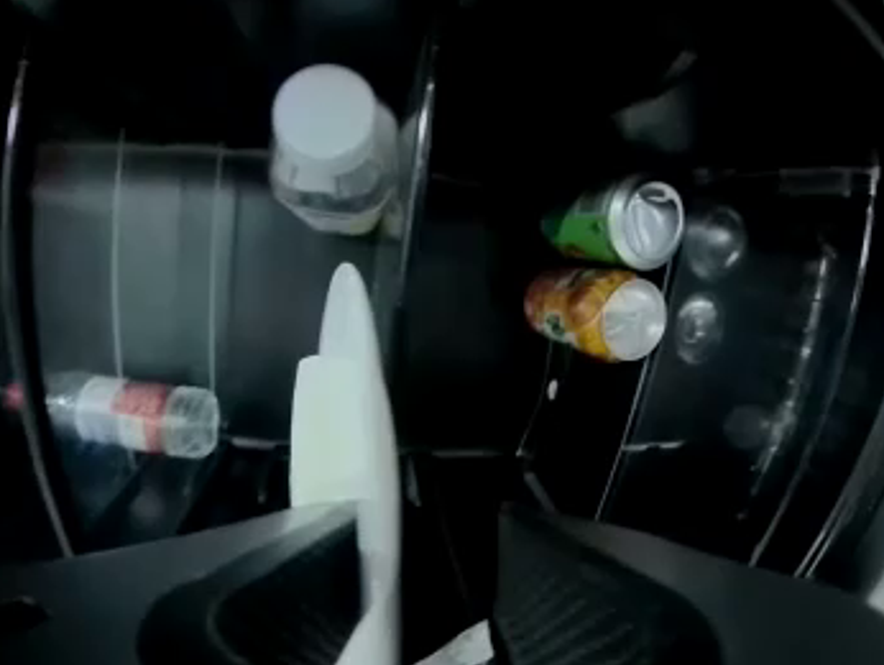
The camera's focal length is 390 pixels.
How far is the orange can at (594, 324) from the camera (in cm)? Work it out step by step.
Physical size ≈ 5.8 cm
Edge pixels: (594, 269), (594, 359)
Size in pixels = 359 - 269 = 90 px
Distance = focal length × physical size / size in pixels = 390 × 5.8 / 90 = 25.1 cm
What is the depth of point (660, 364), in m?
0.25
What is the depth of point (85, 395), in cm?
27.7
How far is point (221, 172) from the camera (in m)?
0.30
